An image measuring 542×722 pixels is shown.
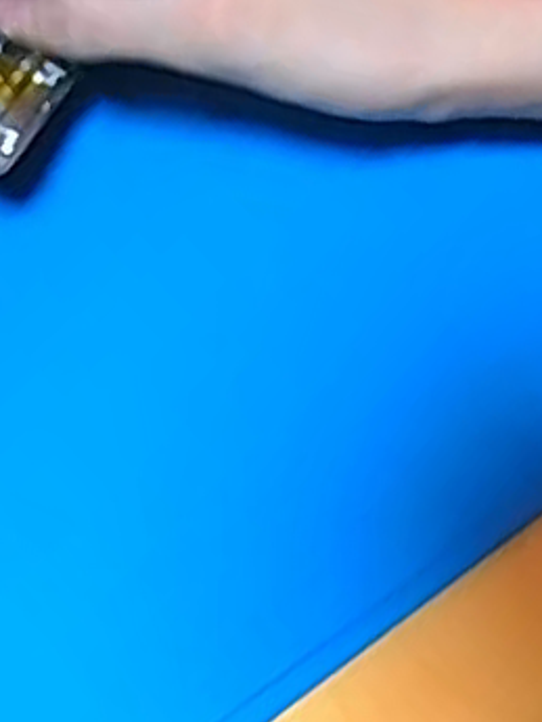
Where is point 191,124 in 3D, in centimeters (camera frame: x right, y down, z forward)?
(-2.1, -6.2, 32.4)

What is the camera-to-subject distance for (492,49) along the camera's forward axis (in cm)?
27.5

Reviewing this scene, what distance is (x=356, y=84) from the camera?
0.912 feet

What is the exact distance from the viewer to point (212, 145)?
322 mm

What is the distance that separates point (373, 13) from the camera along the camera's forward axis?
0.897 feet

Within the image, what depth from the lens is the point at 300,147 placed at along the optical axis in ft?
1.048

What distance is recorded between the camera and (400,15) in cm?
27.4

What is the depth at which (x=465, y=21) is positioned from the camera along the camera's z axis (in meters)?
0.275

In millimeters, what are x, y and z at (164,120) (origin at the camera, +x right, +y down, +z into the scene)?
(-28, -63, 324)

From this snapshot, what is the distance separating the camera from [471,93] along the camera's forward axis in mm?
281

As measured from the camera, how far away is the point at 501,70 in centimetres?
27.6

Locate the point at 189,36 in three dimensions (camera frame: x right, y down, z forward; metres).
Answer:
(-0.018, -0.072, 0.273)
